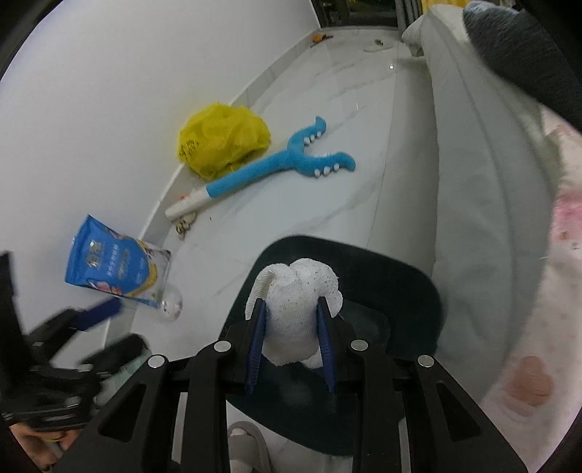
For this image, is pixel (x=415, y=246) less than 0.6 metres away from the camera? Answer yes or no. Yes.
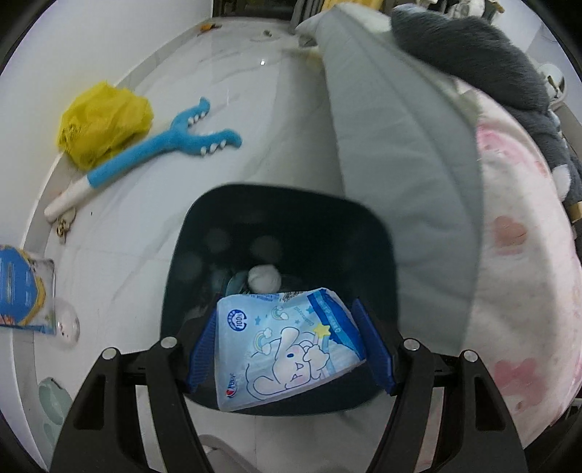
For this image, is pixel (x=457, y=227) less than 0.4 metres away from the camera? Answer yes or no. Yes.
